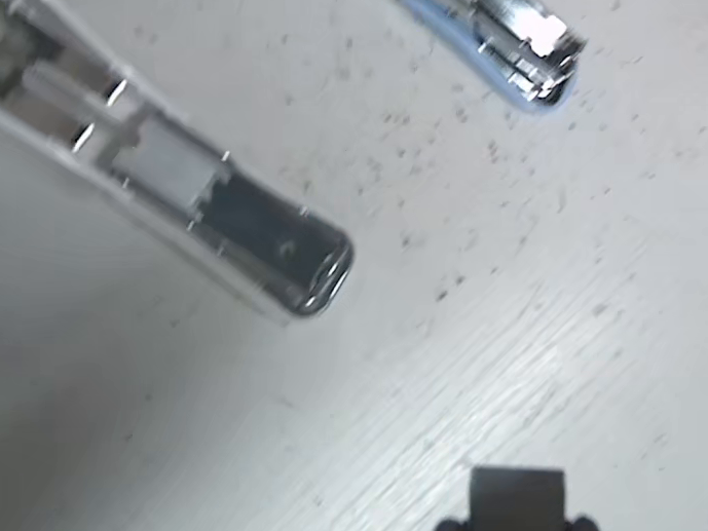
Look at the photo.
Query: Estimate the distance between the camera and the short grey strip seen at (516, 493). Use mm. A rough figure will do. Just the number.
Result: 93
Query: which one is more distant the spot at (694, 400) or the spot at (104, 325)
Result: spot at (694, 400)
Query: Compute the depth of the spot at (641, 258) in camera coordinates. Use mm. A rough figure will do. Just the number.
Result: 214
Query: Seen from the camera, which is farther off, the spot at (7, 458) or the spot at (23, 62)?
Result: spot at (7, 458)
Query: Estimate the distance between the camera and the spot at (329, 156). Use mm. A rough figure will do. Just the number.
Result: 193
Query: The spot at (13, 493) closer than 400mm to the lens? Answer yes or no.
Result: Yes
